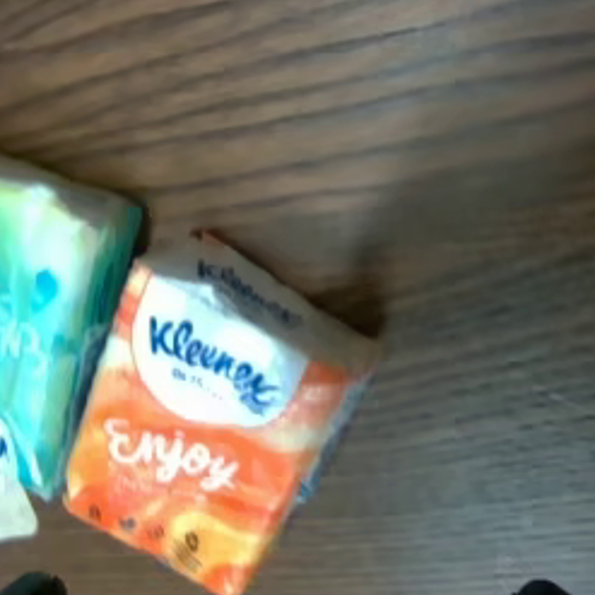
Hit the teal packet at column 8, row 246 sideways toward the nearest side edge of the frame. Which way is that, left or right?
left
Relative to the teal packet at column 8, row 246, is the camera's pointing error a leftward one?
no
